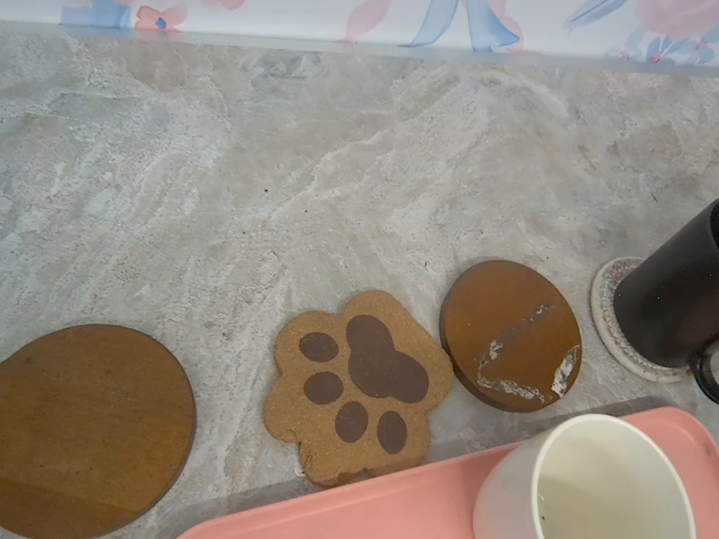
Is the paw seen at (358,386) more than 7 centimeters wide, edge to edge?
yes
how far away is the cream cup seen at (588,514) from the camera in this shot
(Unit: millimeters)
It's roughly 270 millimeters from the lens.
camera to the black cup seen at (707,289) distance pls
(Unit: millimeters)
Depth: 317 millimeters.
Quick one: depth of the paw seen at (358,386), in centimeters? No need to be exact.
Somewhere near 30 centimeters.
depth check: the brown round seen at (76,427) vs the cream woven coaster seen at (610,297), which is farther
The cream woven coaster is further.
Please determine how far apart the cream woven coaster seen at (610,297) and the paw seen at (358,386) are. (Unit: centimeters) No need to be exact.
My estimate is 21 centimeters.
